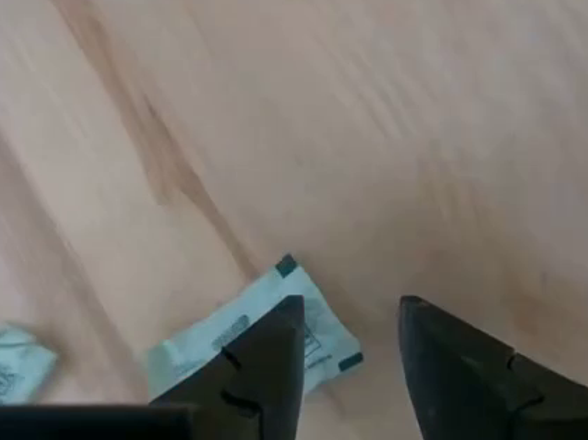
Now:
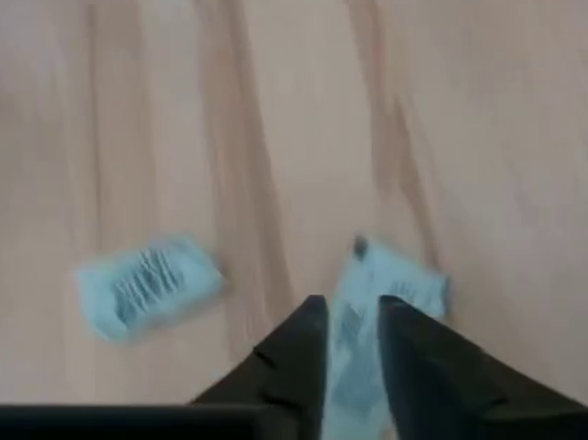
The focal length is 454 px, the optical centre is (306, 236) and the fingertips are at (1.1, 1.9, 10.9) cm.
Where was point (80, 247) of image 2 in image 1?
out of view
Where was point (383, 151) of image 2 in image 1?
[152, 161]
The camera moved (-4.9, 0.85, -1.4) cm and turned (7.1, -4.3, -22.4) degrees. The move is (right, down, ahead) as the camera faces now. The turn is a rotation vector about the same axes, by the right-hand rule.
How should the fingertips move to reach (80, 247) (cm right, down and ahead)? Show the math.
Same point in image 1: out of view, so can't triangulate
Depth by eye ≈ 17.7 cm
Right of the camera = (x − centre x) × depth / focal length = (80 − 306) × 17.7 / 454 = -8.8 cm
Down from the camera = (y − centre y) × depth / focal length = (247 − 236) × 17.7 / 454 = 0.4 cm
Offset = (right, down, depth) − fingertips = (-8.8, 0.4, 17.7) − (1.1, 1.9, 10.9) = (-9.9, -1.5, 6.8) cm
Is that point where the fingertips would close? no
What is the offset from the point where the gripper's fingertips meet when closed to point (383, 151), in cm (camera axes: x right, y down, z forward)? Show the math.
Same point in image 1: (152, 161)
Lens distortion: small
Corrected for the turn = (152, 161) rotated by (-7.1, 4.3, 22.4) degrees = (219, 173)
Shift in x = 219 − 383 = -164 px
Pixels from centre = 219 − 306 = -87 px
Depth = (focal length × move right − pixels from centre × move ahead) / shift = (454 × (-4.9) − (-87) × (-1.4)) / (-164) = (-2224.6 − 121.8) / (-164) = -2346.4 / (-164) = 14.3 cm
Right of the camera = (x − centre x) × depth / focal length = (383 − 306) × 14.3 / 454 = 2.4 cm
Down from the camera = (y − centre y) × depth / focal length = (151 − 236) × 14.3 / 454 = -2.7 cm
Offset = (right, down, depth) − fingertips = (2.4, -2.7, 14.3) − (1.1, 1.9, 10.9) = (1.3, -4.6, 3.4) cm
Is that point where the fingertips would close? no
